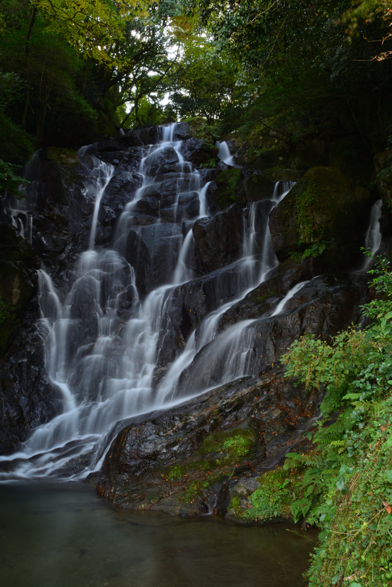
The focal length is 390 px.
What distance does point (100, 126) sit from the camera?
23531 mm

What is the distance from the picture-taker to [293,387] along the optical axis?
7.54 meters

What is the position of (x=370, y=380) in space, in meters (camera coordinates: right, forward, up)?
(2.14, 4.83, -1.07)

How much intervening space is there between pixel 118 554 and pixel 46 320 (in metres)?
10.7

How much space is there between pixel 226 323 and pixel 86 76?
1833 cm

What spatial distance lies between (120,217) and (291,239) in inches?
350

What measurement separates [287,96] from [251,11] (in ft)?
16.4

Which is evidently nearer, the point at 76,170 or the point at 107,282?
the point at 107,282

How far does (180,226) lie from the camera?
16.7m

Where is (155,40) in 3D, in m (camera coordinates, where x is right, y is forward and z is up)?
(-2.54, 24.84, 15.97)

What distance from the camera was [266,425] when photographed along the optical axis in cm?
713

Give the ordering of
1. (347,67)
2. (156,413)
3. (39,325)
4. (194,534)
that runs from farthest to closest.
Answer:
(39,325)
(347,67)
(156,413)
(194,534)

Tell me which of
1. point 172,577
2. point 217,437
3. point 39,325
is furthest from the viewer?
point 39,325

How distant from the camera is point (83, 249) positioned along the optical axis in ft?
57.3

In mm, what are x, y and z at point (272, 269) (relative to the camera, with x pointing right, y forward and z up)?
(2581, 13297, 805)

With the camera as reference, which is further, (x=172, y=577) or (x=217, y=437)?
(x=217, y=437)

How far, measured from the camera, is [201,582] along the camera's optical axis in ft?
13.1

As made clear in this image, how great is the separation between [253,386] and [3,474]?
597 centimetres

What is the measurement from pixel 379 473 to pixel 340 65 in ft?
38.5

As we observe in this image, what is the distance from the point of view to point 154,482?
684 centimetres

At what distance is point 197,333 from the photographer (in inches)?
467

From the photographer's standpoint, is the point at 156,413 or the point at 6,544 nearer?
the point at 6,544

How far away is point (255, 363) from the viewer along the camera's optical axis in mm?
8953
